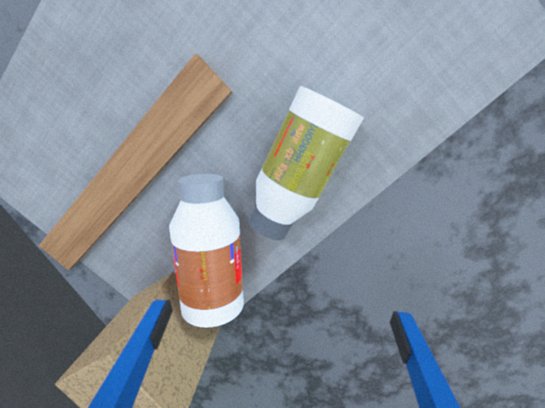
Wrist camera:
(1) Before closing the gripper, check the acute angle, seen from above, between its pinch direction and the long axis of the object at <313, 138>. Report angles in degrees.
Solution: about 66°
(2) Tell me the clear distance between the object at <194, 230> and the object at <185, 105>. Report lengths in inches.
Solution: about 0.8 inches
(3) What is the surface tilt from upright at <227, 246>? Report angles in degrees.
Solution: about 35°
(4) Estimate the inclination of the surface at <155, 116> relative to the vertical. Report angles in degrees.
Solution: about 90°
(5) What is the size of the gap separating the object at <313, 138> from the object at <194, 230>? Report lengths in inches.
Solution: about 0.3 inches
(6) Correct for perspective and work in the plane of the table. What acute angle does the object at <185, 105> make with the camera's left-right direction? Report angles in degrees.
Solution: about 44°
